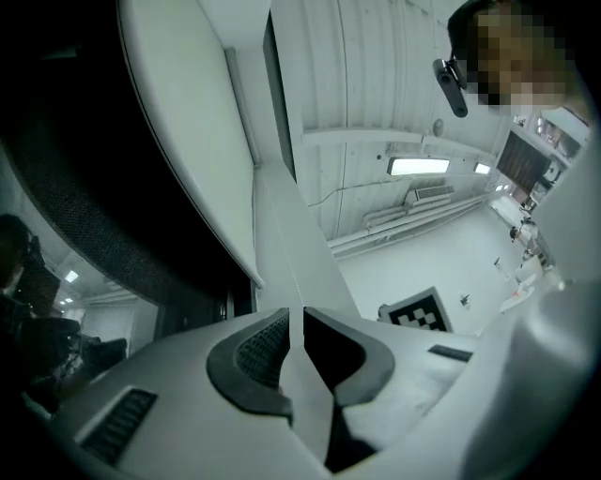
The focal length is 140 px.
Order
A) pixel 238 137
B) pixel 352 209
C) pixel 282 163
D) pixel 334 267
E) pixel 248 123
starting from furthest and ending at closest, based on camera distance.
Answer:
1. pixel 352 209
2. pixel 282 163
3. pixel 248 123
4. pixel 238 137
5. pixel 334 267

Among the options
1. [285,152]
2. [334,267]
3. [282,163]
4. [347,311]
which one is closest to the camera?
[347,311]

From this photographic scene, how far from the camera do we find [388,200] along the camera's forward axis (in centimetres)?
205.5

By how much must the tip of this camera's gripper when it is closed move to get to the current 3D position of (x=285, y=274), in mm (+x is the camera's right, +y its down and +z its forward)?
(-51, 45, 279)

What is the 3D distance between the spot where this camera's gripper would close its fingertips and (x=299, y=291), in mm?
258

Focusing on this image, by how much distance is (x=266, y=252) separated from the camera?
1.447 ft

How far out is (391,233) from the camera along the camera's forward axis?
199.0 cm

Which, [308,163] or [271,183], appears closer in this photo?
[271,183]

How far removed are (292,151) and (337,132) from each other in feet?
1.437

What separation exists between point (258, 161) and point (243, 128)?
24.5 cm

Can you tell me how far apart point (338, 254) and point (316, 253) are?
181.8 centimetres

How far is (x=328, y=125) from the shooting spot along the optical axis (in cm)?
113.4

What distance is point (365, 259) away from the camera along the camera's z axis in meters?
2.192

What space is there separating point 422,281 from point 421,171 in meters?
1.673

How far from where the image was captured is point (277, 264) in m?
0.410

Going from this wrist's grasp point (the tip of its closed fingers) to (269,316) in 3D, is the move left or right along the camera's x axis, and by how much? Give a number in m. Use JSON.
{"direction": "left", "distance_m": 0.030}

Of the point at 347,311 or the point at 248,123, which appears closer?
the point at 347,311

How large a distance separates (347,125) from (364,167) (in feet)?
1.904

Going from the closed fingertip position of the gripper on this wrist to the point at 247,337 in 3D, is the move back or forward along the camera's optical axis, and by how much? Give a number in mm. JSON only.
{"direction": "back", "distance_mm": 48}

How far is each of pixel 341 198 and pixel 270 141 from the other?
4.087ft

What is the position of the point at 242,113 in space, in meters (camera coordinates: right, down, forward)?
(-0.346, -0.744, 0.638)

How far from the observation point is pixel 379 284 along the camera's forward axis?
193.1cm

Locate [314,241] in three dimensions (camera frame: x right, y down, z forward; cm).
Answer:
(4.1, 0.7, 45.3)

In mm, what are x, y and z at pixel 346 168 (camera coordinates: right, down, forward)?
(541, -846, 1538)

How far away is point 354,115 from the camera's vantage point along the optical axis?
1.098m

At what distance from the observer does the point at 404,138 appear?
45.84 inches

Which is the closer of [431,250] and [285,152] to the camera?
[285,152]
